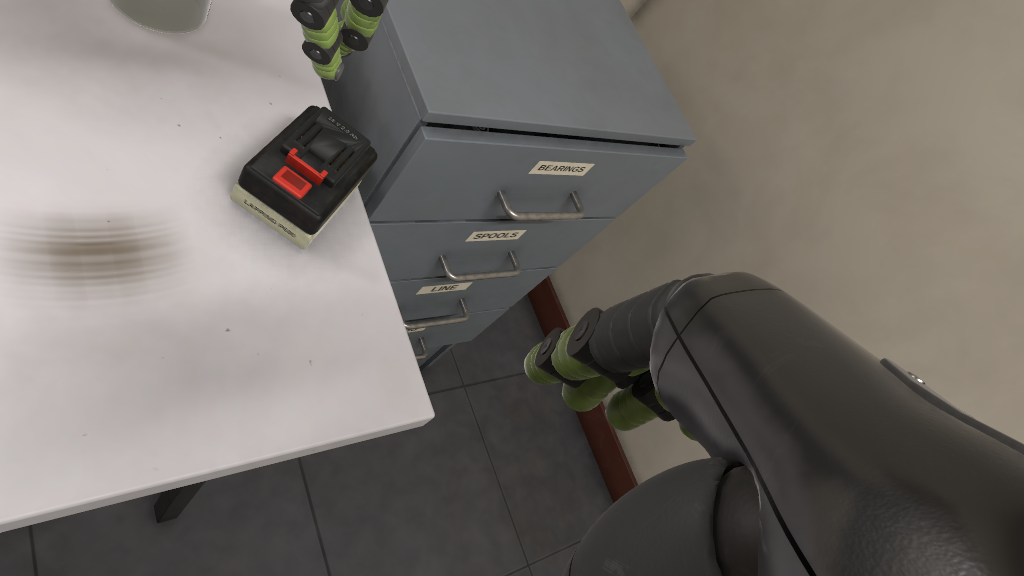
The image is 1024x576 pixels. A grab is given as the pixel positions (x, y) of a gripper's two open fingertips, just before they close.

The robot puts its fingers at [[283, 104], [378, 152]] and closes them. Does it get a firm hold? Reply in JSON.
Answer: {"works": false, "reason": "slips"}

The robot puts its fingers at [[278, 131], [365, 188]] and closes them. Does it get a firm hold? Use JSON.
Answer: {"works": true}

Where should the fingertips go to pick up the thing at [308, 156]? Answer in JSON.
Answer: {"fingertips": [[262, 139], [354, 206]]}

